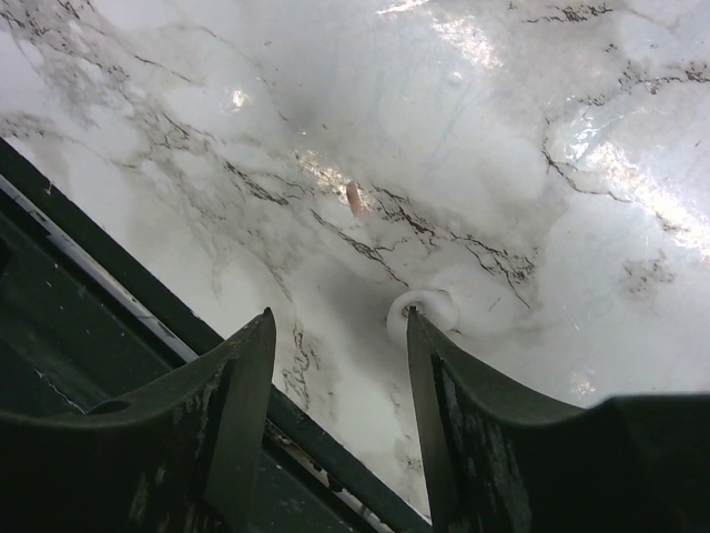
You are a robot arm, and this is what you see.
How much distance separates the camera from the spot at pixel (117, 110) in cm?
18 centimeters, roughly.
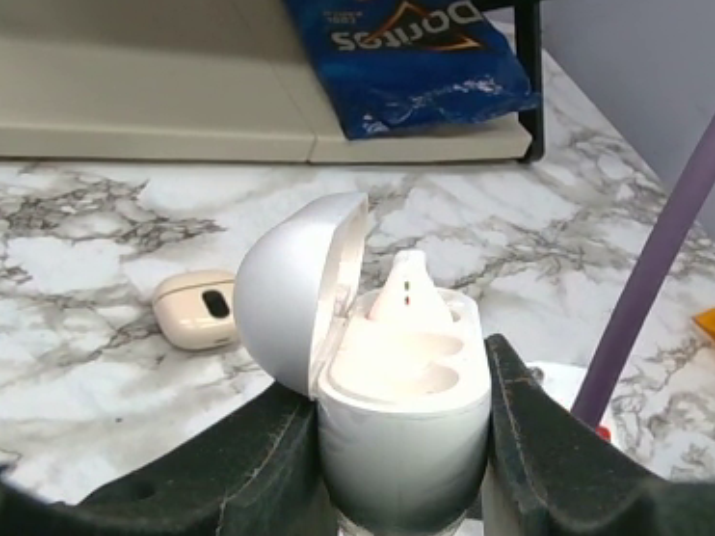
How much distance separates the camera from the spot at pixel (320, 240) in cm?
10 centimeters, roughly.
